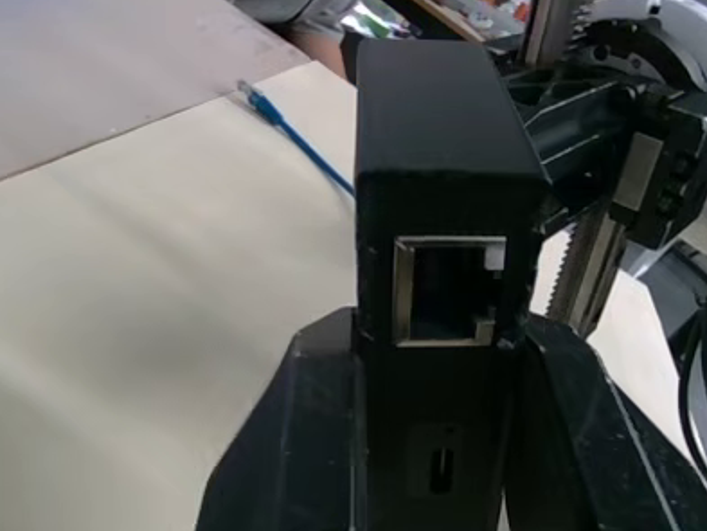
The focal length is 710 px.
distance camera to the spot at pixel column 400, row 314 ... 0.080m
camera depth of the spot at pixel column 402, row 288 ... 0.079m
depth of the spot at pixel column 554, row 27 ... 0.172m
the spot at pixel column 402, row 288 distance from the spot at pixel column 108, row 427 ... 0.167m
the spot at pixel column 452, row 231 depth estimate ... 0.078m
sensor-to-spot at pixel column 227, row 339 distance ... 0.283m
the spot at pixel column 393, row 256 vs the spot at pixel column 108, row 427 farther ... the spot at pixel column 108, row 427
